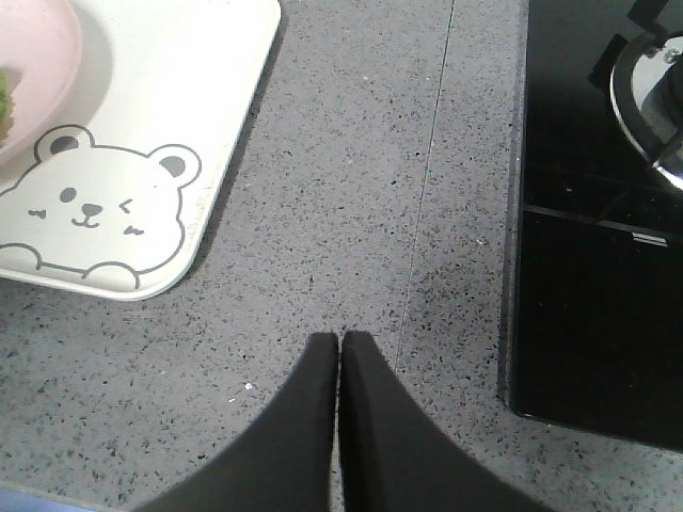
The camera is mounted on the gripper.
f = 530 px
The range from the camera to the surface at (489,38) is 0.412 metres.
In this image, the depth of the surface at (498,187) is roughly 0.340 metres.
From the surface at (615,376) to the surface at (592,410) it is 0.024 metres.
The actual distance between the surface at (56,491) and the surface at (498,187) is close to 0.291 metres.
